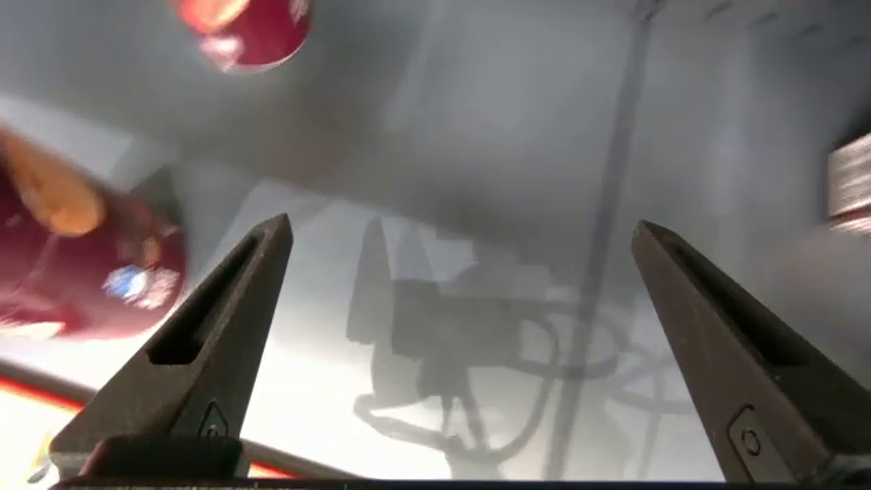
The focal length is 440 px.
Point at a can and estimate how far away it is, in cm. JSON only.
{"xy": [252, 31], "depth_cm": 23.9}
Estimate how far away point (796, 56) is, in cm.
26.6
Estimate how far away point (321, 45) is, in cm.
27.2
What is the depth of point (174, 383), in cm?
7.0
